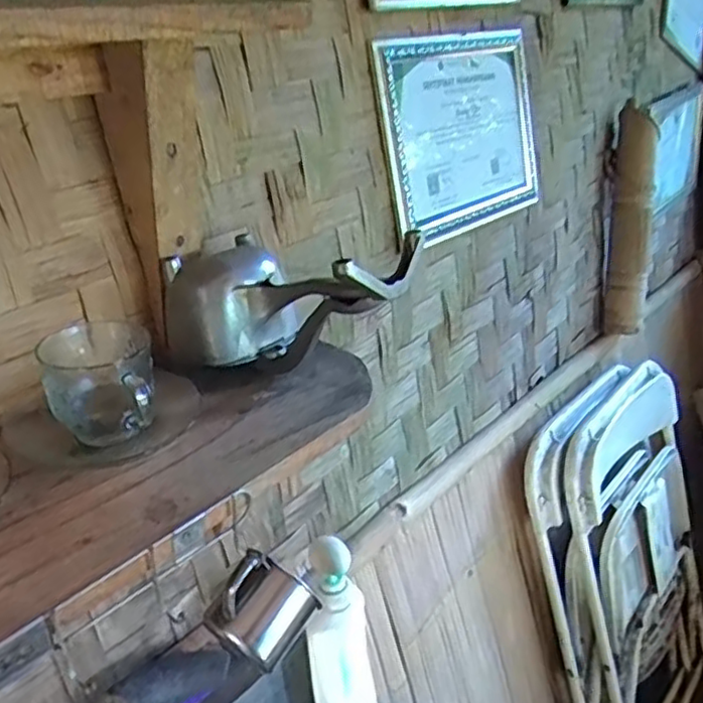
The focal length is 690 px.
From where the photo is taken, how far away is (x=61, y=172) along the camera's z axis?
1.853ft

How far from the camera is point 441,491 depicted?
3.370ft

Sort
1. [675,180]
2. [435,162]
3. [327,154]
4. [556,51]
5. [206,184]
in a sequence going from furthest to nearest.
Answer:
[675,180] > [556,51] > [435,162] > [327,154] > [206,184]

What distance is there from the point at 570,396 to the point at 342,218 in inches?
26.25

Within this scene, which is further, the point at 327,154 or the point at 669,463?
the point at 669,463

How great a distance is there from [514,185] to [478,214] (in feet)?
0.314

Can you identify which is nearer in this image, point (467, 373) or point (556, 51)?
point (467, 373)

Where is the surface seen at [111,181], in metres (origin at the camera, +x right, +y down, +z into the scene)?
(-0.206, -0.146, 0.597)

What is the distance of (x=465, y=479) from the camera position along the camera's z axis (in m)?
1.067

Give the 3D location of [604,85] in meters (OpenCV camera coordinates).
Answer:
(0.490, -0.515, 1.343)

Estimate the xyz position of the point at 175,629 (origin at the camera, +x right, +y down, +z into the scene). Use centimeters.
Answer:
(-18.0, 28.5, 71.0)

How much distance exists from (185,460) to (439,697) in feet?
2.327

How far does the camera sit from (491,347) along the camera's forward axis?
1.116 m

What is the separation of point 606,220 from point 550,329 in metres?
0.290

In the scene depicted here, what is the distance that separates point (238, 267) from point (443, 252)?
1.452ft

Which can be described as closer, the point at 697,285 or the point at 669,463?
the point at 669,463

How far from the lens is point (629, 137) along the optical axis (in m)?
1.395

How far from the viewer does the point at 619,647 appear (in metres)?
1.228

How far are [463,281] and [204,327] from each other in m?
0.526

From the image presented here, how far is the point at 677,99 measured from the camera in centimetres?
164.3

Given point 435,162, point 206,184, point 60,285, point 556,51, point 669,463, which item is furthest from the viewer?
point 669,463

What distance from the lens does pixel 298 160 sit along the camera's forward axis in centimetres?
75.8

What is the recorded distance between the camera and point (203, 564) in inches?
28.46
